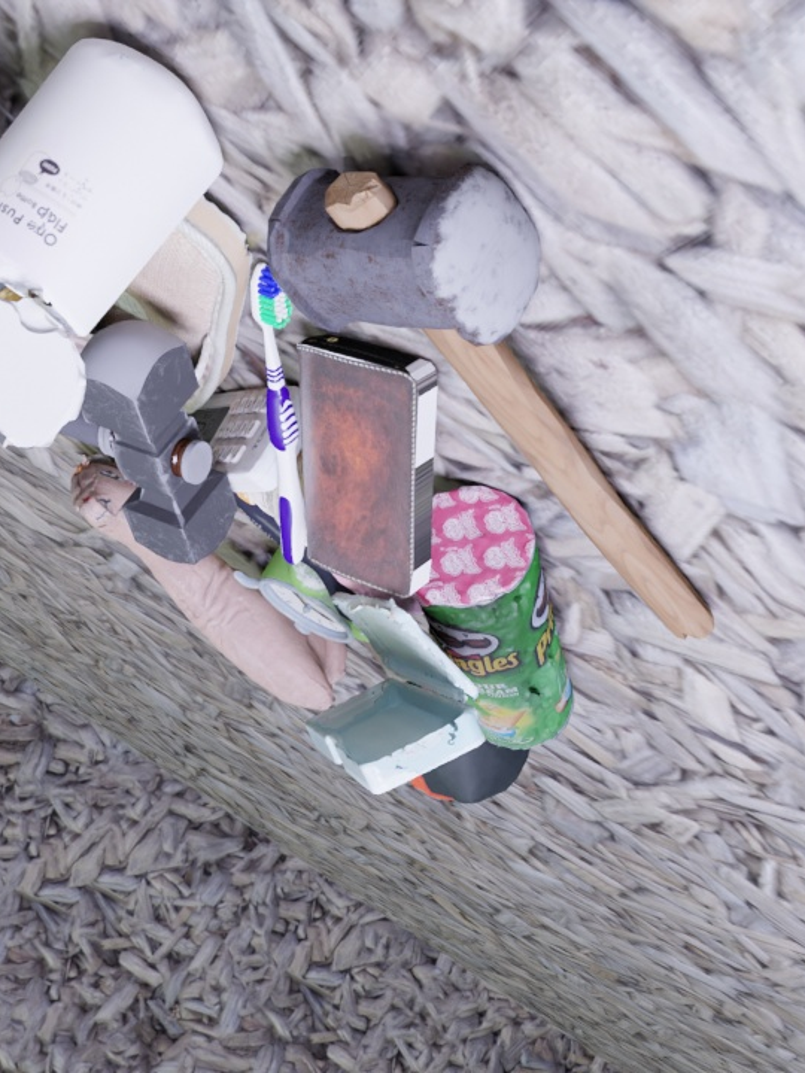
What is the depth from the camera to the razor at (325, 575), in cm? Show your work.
Opposite edges: (239, 508), (413, 614)
Real size across the view ≈ 13.2 cm
Size in pixels = √((413 − 239)² + (614 − 508)²) = 204 px
Focal length ≈ 1370 px
Depth = focal length × real size ÷ size in pixels = 1370 × 13.2 ÷ 204 = 88.6 cm
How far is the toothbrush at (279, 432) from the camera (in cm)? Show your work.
Opposite edges: (264, 261), (300, 564)
Real size across the view ≈ 15.5 cm
Size in pixels = √((300 − 264)² + (564 − 261)²) = 305 px
Depth = focal length × real size ÷ size in pixels = 1370 × 15.5 ÷ 305 = 69.6 cm
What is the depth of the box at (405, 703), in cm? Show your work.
Opposite edges: (379, 598), (379, 795)
Real size across the view ≈ 11.1 cm
Size in pixels = 795 − 598 = 197 px
Depth = focal length × real size ÷ size in pixels = 1370 × 11.1 ÷ 197 = 77.2 cm
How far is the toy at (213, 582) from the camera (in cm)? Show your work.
Opposite edges: (69, 485), (334, 691)
Real size across the view ≈ 26.2 cm
Size in pixels = √((334 − 69)² + (691 − 485)²) = 336 px
Depth = focal length × real size ÷ size in pixels = 1370 × 26.2 ÷ 336 = 106.8 cm
